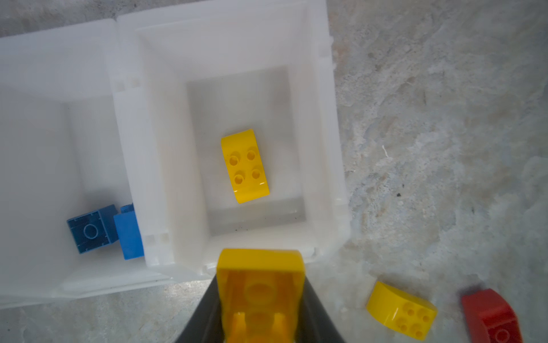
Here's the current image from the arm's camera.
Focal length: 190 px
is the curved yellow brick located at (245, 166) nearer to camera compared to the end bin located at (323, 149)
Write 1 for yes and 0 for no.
0

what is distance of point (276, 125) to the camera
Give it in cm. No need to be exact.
19 centimetres

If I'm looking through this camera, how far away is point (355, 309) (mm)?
208 millimetres

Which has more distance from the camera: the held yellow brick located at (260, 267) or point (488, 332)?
Point (488, 332)

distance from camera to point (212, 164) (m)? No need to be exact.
0.19 metres

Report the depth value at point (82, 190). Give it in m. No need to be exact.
0.19 metres

